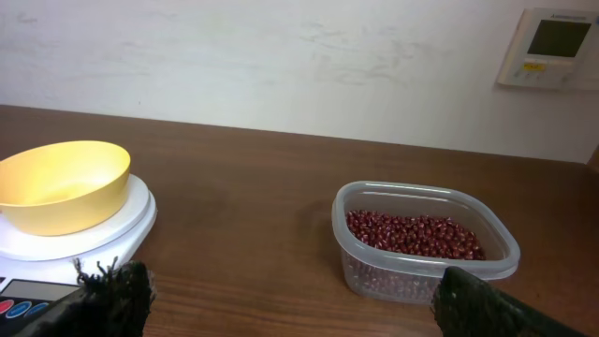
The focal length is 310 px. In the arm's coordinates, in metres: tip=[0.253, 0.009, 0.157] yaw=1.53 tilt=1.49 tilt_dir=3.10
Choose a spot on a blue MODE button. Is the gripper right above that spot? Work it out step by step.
Blue MODE button: pixel (17, 310)
Spot straight below the gripper: below the picture
Error right in the picture ≈ -0.208 m
Error up in the picture ≈ 0.084 m
Picture right, in the arm's axes = (cos(yaw), sin(yaw)) = (cos(1.53), sin(1.53)) = (0.041, 0.999)
Picture up, in the arm's axes = (-sin(yaw), cos(yaw)) = (-0.999, 0.041)
Move = error right · picture right + error up · picture up = -0.208 · (0.041, 0.999) + 0.084 · (-0.999, 0.041) = (-0.092, -0.204) m
Target = tip + move = (0.253, 0.009) + (-0.092, -0.204) = (0.161, -0.195) m
Distance to move = √((-0.092)² + (-0.204)²) = 0.224 m
Lined up (within 0.02 m)? 0.224 ≥ 0.02, so no
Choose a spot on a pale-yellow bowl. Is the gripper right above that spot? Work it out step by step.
Pale-yellow bowl: pixel (63, 178)
Spot straight below the gripper: below the picture
Error right in the picture ≈ -0.256 m
Error up in the picture ≈ 0.220 m
Picture right, in the arm's axes = (cos(yaw), sin(yaw)) = (cos(1.53), sin(1.53)) = (0.041, 0.999)
Picture up, in the arm's axes = (-sin(yaw), cos(yaw)) = (-0.999, 0.041)
Move = error right · picture right + error up · picture up = -0.256 · (0.041, 0.999) + 0.220 · (-0.999, 0.041) = (-0.230, -0.247) m
Target = tip + move = (0.253, 0.009) + (-0.230, -0.247) = (0.023, -0.238) m
Distance to move = √((-0.230)² + (-0.247)²) = 0.338 m
Lined up (within 0.02 m)? 0.338 ≥ 0.02, so no
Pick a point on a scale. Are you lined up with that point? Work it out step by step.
Scale: pixel (38, 274)
Spot straight below the gripper: below the picture
Error right in the picture ≈ -0.214 m
Error up in the picture ≈ 0.113 m
Picture right, in the arm's axes = (cos(yaw), sin(yaw)) = (cos(1.53), sin(1.53)) = (0.041, 0.999)
Picture up, in the arm's axes = (-sin(yaw), cos(yaw)) = (-0.999, 0.041)
Move = error right · picture right + error up · picture up = -0.214 · (0.041, 0.999) + 0.113 · (-0.999, 0.041) = (-0.122, -0.209) m
Target = tip + move = (0.253, 0.009) + (-0.122, -0.209) = (0.131, -0.200) m
Distance to move = √((-0.122)² + (-0.209)²) = 0.242 m
Lined up (within 0.02 m)? 0.242 ≥ 0.02, so no
